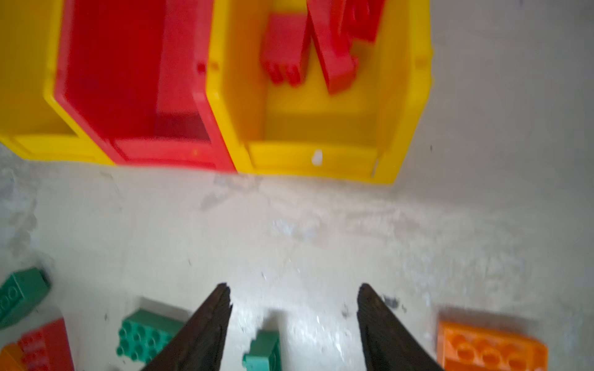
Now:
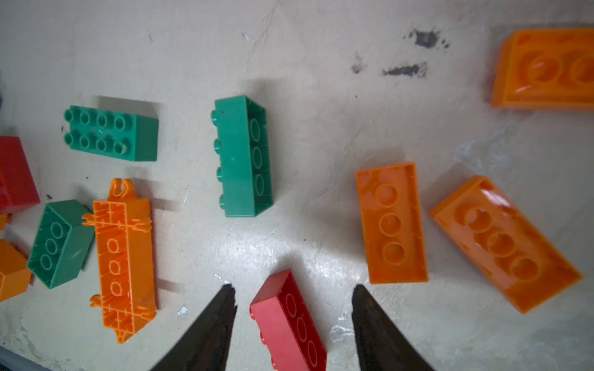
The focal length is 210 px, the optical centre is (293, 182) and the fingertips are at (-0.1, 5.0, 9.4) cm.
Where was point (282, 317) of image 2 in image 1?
out of view
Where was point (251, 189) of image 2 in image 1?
out of view
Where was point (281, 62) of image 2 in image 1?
[291, 299]
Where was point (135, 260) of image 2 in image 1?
out of view
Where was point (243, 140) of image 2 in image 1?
out of view
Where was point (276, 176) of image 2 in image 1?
out of view
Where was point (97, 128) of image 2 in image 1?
[144, 342]
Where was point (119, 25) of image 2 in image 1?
[164, 247]
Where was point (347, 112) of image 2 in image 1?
[340, 343]
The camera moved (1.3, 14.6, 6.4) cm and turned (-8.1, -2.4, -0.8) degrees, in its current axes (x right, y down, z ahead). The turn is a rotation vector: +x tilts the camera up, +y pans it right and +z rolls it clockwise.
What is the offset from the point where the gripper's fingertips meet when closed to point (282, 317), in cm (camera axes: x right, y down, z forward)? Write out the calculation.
Match in image 1: out of view, so can't triangulate
Depth by eye ≈ 12.0 cm
Right of the camera ≈ -0.6 cm
Down from the camera ≈ 7.2 cm
Offset = (right, down, depth) − fingertips = (-0.6, 7.2, 12.0) − (-0.1, 5.0, 9.4) = (-0.5, 2.2, 2.6) cm
Is that point where the fingertips would close? no
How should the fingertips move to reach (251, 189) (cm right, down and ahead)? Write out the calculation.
Match in image 1: out of view, so can't triangulate
Depth by eye ≈ 11.7 cm
Right of the camera = (x − centre x) × depth ÷ focal length = (251 − 293) × 11.7 ÷ 210 = -2.3 cm
Down from the camera = (y − centre y) × depth ÷ focal length = (189 − 182) × 11.7 ÷ 210 = 0.4 cm
Offset = (right, down, depth) − fingertips = (-2.3, 0.4, 11.7) − (-0.1, 5.0, 9.4) = (-2.2, -4.6, 2.3) cm
Is that point where the fingertips would close? no
